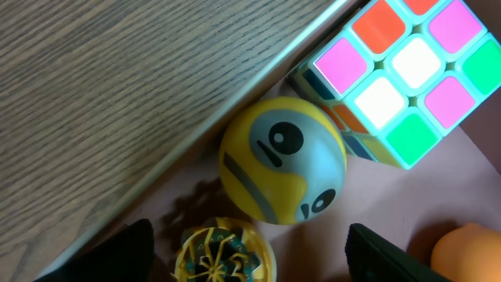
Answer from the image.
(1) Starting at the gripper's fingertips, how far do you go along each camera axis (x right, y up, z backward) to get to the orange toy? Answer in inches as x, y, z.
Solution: 4.5, -0.9, -1.5
